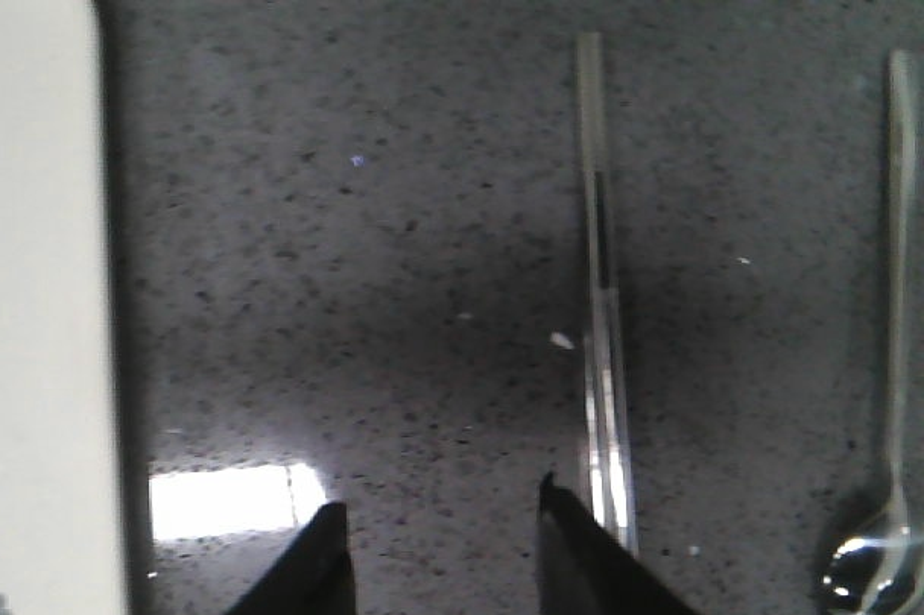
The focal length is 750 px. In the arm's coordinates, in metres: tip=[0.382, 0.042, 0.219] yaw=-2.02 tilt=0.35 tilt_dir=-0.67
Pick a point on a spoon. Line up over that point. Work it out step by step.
Spoon: at (871, 588)
Going straight down, the gripper lands at: (420, 447)
Gap right in the image ≈ 0.140 m
Gap up in the image ≈ -0.049 m
Image right, in the arm's axes = (cos(yaw), sin(yaw)) = (cos(-2.02), sin(-2.02)) = (-0.434, -0.901)
Image up, in the arm's axes = (-sin(yaw), cos(yaw)) = (0.901, -0.434)
Move = gap right × image right + gap up × image up = 0.140 × (-0.434, -0.901) + (-0.049) × (0.901, -0.434) = (-0.105, -0.105) m
Target = tip + move = (0.382, 0.042) + (-0.105, -0.105) = (0.277, -0.063) m
Distance to move = √((-0.105)² + (-0.105)²) = 0.148 m
Lined up before moving (within 0.02 m)? 0.148 ≥ 0.02, so no
